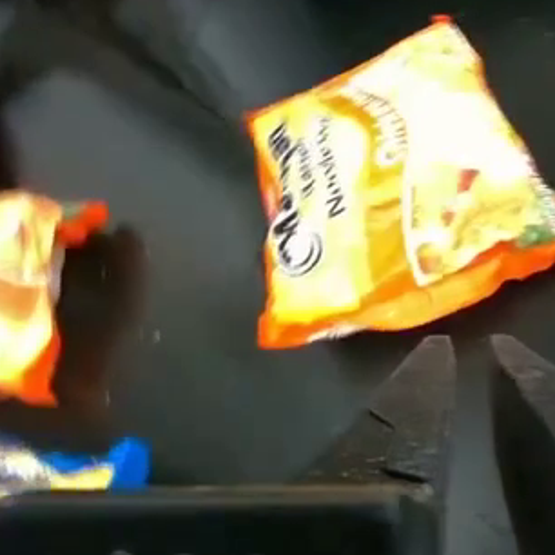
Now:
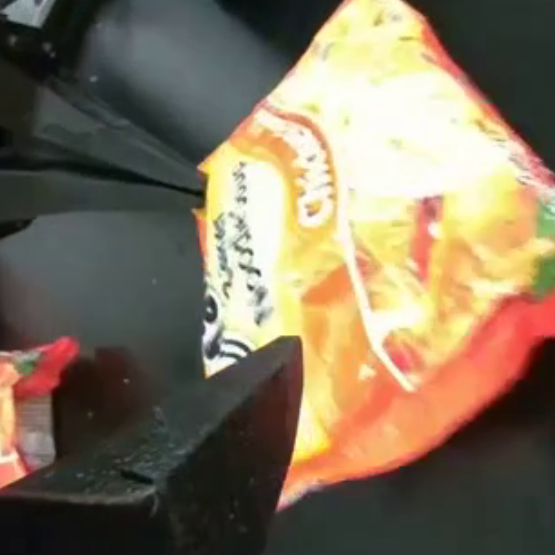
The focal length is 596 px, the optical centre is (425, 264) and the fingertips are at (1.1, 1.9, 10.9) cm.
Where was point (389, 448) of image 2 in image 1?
[393, 319]
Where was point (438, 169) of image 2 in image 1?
[479, 154]
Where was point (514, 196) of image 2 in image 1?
[522, 184]
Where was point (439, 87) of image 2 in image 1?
[488, 107]
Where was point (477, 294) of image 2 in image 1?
[484, 236]
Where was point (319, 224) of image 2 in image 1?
[394, 165]
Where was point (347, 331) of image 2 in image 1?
[393, 236]
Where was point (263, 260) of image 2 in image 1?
[343, 178]
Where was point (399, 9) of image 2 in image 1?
[464, 49]
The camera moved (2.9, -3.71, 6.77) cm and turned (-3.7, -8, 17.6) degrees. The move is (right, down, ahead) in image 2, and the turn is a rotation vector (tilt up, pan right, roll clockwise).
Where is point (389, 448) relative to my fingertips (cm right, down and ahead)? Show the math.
Same point in image 1: (393, 319)
Lens distortion: small
With the camera's turn undone = (393, 319) rotated by (3.7, 8, -17.6) degrees = (487, 275)
Disparity in y = 275 - 448 = -173 px
Pixels from centre = 275 - 264 = 11 px
Depth = (focal length * move down - pixels from centre * move ahead) / disparity = (596 * (-3.71) - 11 * 6.77) / (-173) = (-2211.16 - 74.47) / (-173) = -2285.63 / (-173) = 13.2 cm
Right of the camera = (x - centre x) * depth / focal length = (389 - 425) * 13.2 / 596 = -0.8 cm
Down from the camera = (y - centre y) * depth / focal length = (448 - 264) * 13.2 / 596 = 4.1 cm
From the fingertips = (right, down, depth) - fingertips = (-0.8, 4.1, 13.2) - (1.1, 1.9, 10.9) = (-1.9, 2.2, 2.3) cm
Between the fingers? no
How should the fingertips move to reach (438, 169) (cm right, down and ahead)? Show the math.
Same point in image 1: (479, 154)
Lens distortion: small
With the camera's turn undone = (479, 154) rotated by (3.7, 8, -17.6) degrees = (521, 87)
Disparity in x = 521 - 438 = 83 px
Pixels from centre = 521 - 425 = 96 px
Depth = (focal length * move right - pixels from centre * move ahead) / disparity = (596 * 2.9 - 96 * 6.77) / 83 = (1728.4 - 649.92) / 83 = 1078.48 / 83 = 13.0 cm
Right of the camera = (x - centre x) * depth / focal length = (438 - 425) * 13.0 / 596 = 0.3 cm
Down from the camera = (y - centre y) * depth / focal length = (169 - 264) * 13.0 / 596 = -2.1 cm
From the fingertips = (right, down, depth) - fingertips = (0.3, -2.1, 13.0) - (1.1, 1.9, 10.9) = (-0.8, -4.0, 2.1) cm
Between the fingers? no
